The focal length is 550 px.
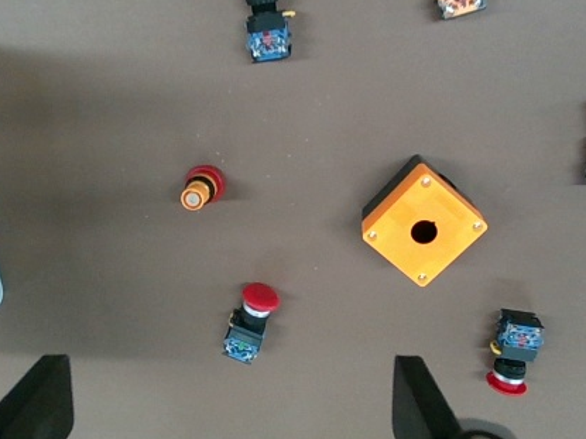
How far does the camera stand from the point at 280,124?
50.3 centimetres

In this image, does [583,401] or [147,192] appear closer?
[147,192]

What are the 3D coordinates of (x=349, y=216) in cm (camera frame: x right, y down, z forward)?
(5.4, -0.3, 53.0)

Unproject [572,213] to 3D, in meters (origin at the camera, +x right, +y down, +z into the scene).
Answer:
(0.256, -0.006, 0.506)

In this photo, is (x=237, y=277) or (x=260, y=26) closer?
(x=260, y=26)

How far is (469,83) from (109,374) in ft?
1.623

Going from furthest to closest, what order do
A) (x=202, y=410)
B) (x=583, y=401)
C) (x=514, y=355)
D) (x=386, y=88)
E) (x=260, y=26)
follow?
(x=202, y=410)
(x=583, y=401)
(x=514, y=355)
(x=386, y=88)
(x=260, y=26)

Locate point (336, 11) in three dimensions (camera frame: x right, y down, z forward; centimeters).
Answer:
(3.8, -17.9, 46.2)

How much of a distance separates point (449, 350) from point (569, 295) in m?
0.127

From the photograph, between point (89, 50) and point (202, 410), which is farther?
point (202, 410)

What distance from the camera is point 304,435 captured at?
2.075 ft

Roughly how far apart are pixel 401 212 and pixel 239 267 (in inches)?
7.39

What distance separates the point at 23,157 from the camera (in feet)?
1.778

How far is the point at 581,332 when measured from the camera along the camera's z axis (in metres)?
0.549

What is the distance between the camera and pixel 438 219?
1.490 feet

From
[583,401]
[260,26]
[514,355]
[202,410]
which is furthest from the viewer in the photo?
[202,410]

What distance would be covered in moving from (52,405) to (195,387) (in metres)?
0.505

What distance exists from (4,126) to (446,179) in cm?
43.3

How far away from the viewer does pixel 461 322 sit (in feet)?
1.834

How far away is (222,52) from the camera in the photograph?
48.4 centimetres

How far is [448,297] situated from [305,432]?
9.03 inches

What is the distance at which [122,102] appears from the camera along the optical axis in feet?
1.675

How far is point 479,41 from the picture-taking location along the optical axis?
18.08 inches
